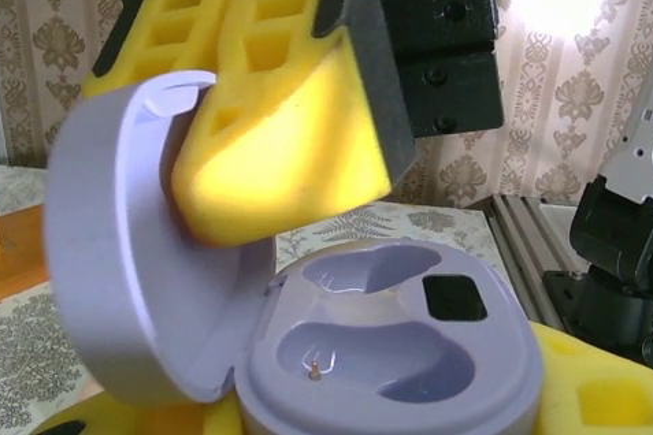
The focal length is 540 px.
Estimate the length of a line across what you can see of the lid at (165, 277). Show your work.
Physical size ≈ 3.9 cm
Edge pixels: (107, 93), (206, 403)
Size in the image = √((206 − 107)² + (403 − 93)²) = 325 px
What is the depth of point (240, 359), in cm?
6.8
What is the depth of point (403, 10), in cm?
14.1
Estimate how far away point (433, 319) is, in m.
0.073
